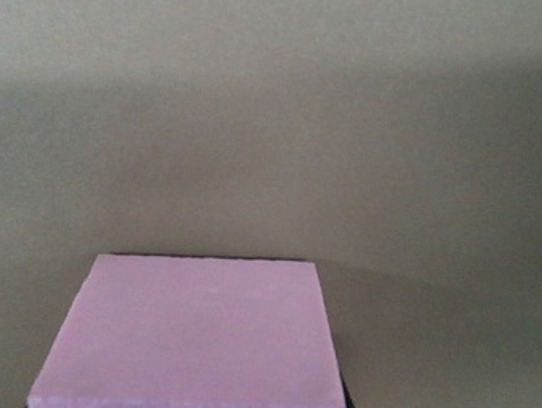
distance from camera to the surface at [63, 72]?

Roughly 15.2 cm.

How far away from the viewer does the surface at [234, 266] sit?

Around 16.4 cm.

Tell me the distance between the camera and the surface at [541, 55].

15.7 cm from the camera.

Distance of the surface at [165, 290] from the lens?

About 14.9 cm from the camera.

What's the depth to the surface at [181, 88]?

Close to 15.4 cm.

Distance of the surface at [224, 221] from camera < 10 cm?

No.

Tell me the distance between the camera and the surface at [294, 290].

15.3 cm.

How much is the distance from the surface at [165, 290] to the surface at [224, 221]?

Roughly 2.6 cm.

